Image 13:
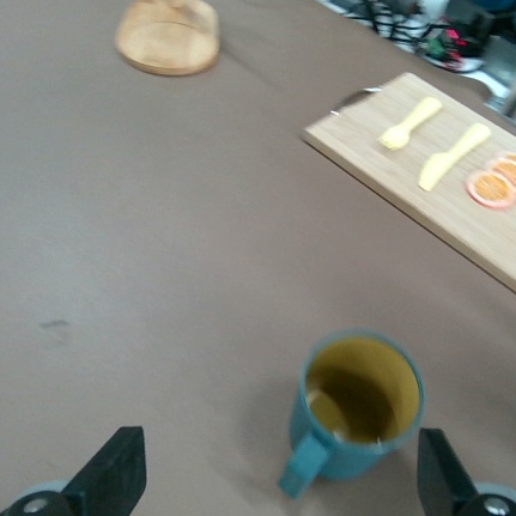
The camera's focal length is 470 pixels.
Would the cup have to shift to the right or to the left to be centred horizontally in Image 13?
left
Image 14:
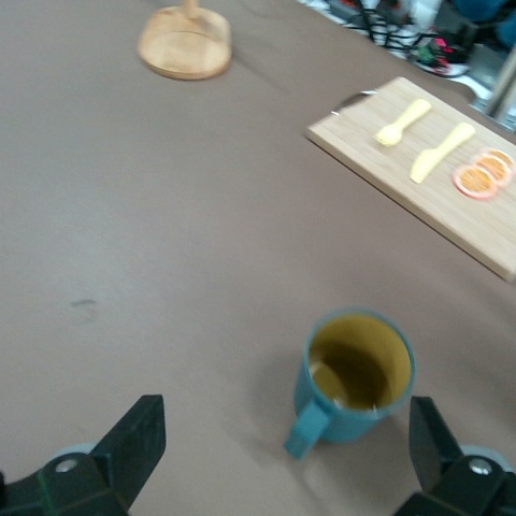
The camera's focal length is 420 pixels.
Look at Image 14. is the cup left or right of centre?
right
